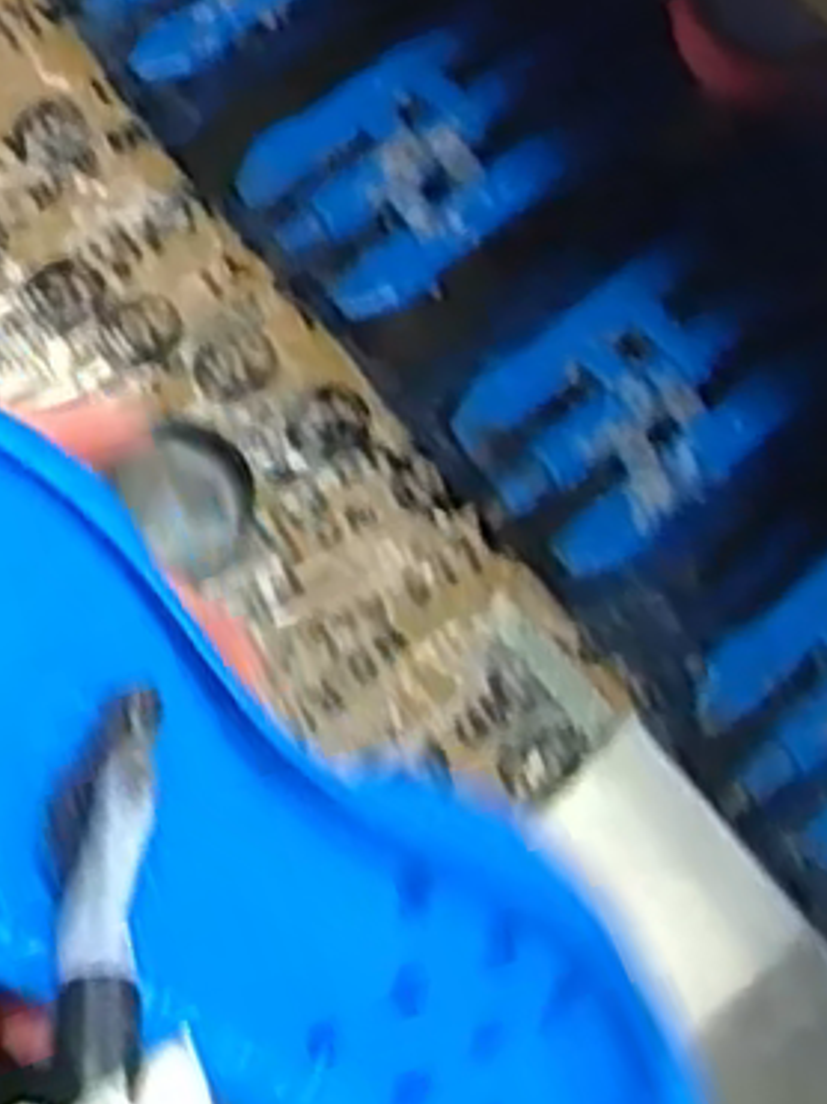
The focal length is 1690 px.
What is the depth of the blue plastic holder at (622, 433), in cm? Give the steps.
Endpoints: (504, 521), (766, 299)
Real size ≈ 14.4 cm
Size in pixels = √((766 - 504)² + (521 - 299)²) = 343 px
Distance = focal length · real size / size in pixels = 1690 · 14.4 / 343 = 71.0 cm
